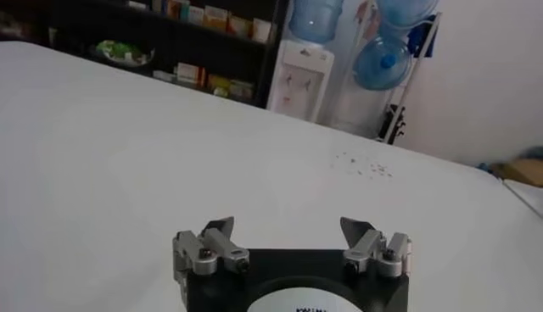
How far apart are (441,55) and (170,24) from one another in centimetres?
174.2

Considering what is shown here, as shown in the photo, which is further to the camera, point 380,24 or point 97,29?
point 97,29

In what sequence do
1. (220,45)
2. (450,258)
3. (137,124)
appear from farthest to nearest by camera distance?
(220,45)
(137,124)
(450,258)

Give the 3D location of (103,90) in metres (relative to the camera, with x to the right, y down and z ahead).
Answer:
(-0.341, -0.134, 0.550)

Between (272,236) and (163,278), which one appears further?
(272,236)

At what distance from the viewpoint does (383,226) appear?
35.8 cm

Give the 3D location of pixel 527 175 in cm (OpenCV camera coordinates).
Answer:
(151.3, 10.7, 165.1)

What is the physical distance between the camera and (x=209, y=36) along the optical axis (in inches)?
71.98

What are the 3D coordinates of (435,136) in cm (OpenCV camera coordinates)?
(111.1, -14.0, 190.8)

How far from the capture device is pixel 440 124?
186.7 cm

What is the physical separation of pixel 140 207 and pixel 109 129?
194 millimetres

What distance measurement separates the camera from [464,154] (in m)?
1.925

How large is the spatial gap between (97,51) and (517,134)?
277.0cm

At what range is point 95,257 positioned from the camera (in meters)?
0.229

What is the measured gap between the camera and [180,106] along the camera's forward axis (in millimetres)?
563

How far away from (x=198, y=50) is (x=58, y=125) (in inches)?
64.65

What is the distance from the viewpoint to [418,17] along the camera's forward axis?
127.4 cm

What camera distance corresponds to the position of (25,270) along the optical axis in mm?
207

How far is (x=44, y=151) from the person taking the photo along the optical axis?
1.109ft

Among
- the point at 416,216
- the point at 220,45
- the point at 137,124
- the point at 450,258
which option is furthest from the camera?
the point at 220,45

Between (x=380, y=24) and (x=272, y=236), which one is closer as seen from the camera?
(x=272, y=236)

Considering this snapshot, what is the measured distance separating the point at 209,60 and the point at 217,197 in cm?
174.9

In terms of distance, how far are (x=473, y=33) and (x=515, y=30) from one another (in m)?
0.209
